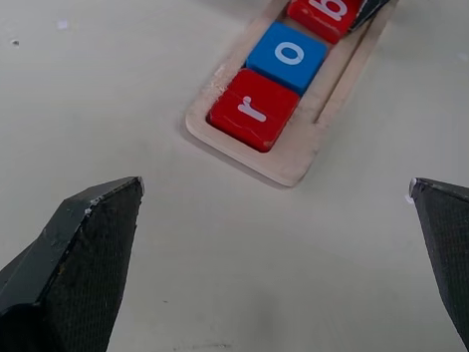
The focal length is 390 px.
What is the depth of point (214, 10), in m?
0.208
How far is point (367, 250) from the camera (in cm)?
16.0
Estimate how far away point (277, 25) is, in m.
0.197
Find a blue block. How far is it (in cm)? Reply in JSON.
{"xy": [289, 57], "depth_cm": 18.9}
